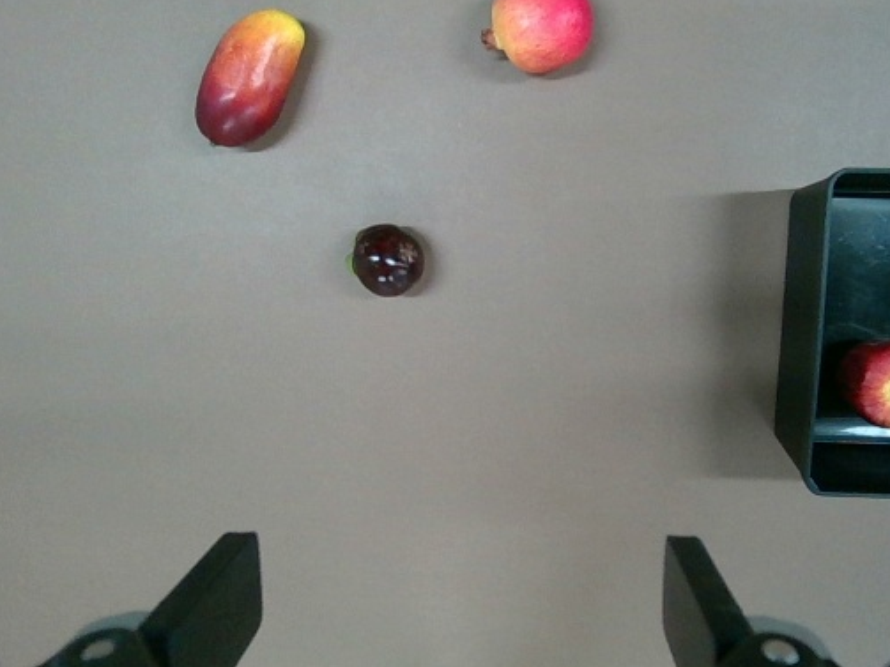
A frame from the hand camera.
tcp to the small dark glossy round fruit at (x=386, y=260) along the approach axis, how far
(in cm) 40.1
How far forward until the jaws are level with the pomegranate at (x=540, y=13), in cm? 36.9
how far to strafe and how far to raise or lower to aim at the small dark glossy round fruit at (x=386, y=260)
(in cm) Count right and up as positive. (-8.6, +6.9)
distance left right from fingers to the pomegranate at (x=540, y=13), in cm? Use signs: + is right. +3.6
Measure how far the pomegranate at (x=540, y=13) sits above or below the gripper's centerline in the wrist view. (in cm) Use signs: + is up. +25.3
